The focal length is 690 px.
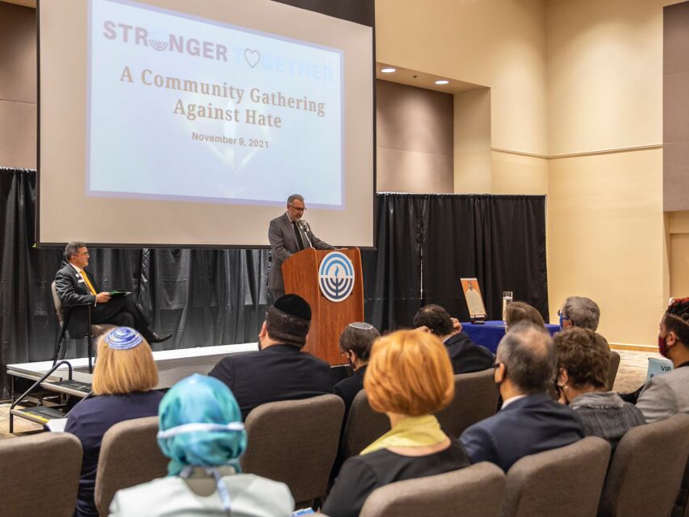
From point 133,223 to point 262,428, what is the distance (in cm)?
356

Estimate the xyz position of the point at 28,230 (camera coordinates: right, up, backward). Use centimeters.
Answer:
(-295, 26, -646)

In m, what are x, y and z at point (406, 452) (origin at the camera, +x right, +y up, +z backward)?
(0.14, -0.44, -1.58)

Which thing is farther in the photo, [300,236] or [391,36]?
[391,36]

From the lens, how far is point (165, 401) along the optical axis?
125 cm

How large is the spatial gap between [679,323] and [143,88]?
429 cm

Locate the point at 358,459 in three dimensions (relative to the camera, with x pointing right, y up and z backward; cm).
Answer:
(3, -46, -157)

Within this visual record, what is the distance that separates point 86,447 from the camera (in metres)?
2.18

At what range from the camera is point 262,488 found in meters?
1.24

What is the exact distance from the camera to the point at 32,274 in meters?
6.41

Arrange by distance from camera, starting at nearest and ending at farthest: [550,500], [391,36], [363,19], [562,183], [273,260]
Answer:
[550,500], [273,260], [363,19], [391,36], [562,183]

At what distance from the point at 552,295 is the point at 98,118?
7.59m

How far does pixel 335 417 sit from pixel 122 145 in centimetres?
364

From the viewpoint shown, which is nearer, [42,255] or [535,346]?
[535,346]

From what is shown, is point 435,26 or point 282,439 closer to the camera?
point 282,439

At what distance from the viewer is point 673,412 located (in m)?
2.49

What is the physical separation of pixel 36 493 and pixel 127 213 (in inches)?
151

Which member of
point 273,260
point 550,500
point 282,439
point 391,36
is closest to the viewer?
point 550,500

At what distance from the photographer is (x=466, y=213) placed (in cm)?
947

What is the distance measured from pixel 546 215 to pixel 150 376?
30.0ft

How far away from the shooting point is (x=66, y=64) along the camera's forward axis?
5.12 meters

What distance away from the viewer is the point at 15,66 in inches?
258

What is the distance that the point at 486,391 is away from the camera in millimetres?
3195
